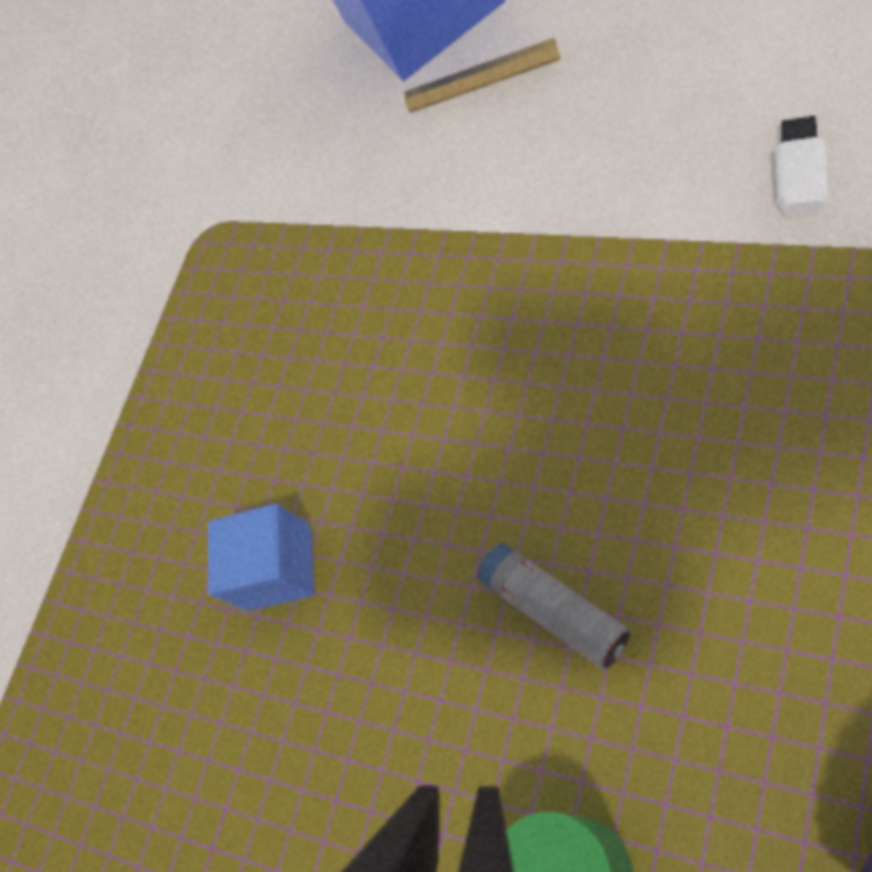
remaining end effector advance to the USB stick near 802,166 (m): 0.16
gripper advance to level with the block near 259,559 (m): 0.14
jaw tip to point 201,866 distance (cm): 18
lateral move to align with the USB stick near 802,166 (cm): 11 to the right
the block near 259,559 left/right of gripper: left
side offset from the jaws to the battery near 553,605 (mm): 20 to the right
